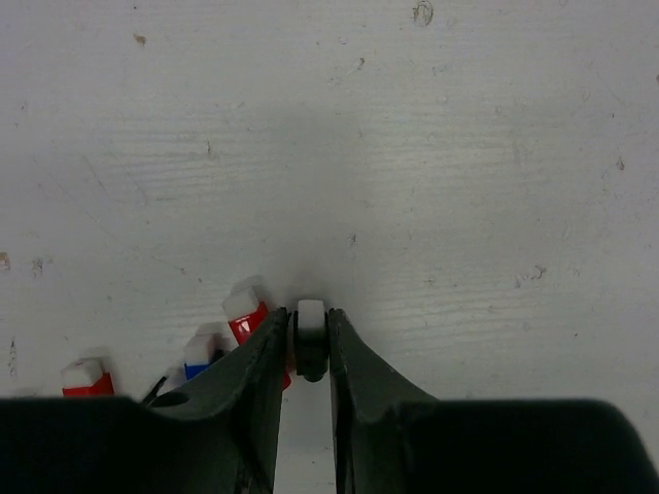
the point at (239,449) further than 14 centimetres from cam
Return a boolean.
False
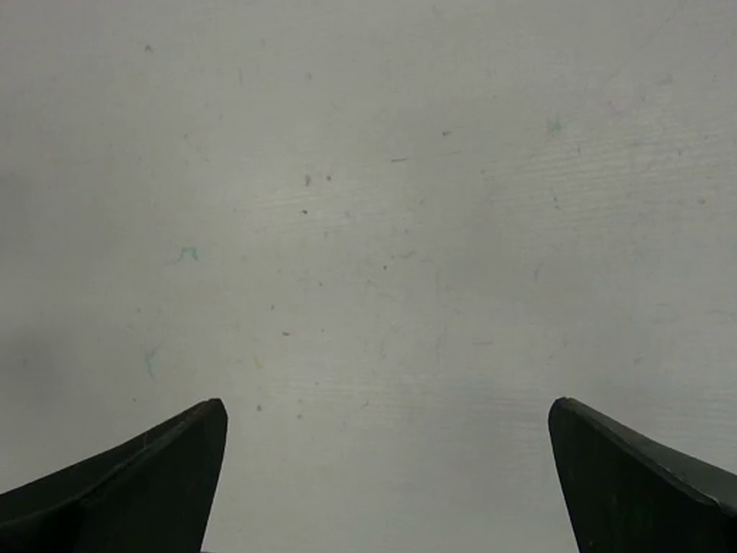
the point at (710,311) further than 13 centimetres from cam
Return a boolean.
True
